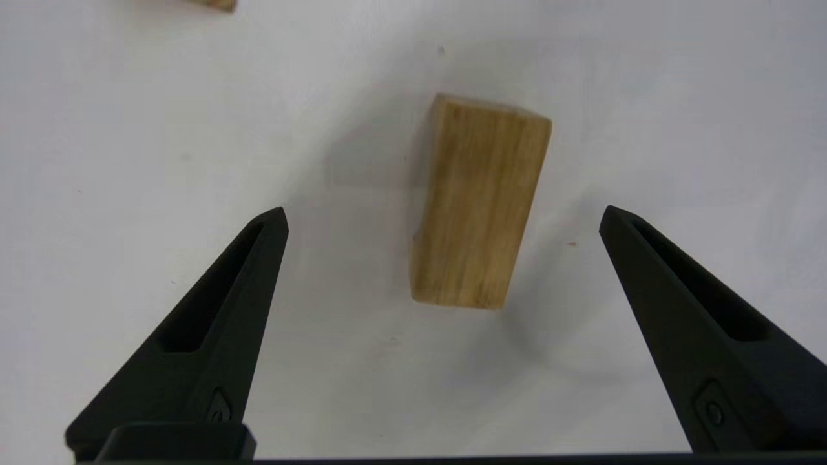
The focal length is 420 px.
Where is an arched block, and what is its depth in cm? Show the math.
Position in the image: (479, 208)
Edge pixels: (426, 197), (528, 215)
Size in the image = sqrt((528 - 426)**2 + (215 - 197)**2) = 104 px
Physical size ~ 3.0 cm
Depth = focal length * physical size / size in the image = 420 * 3.0 / 104 = 12.1 cm
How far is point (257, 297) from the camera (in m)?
0.100
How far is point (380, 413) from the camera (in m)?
0.191
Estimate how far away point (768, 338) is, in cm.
7.5
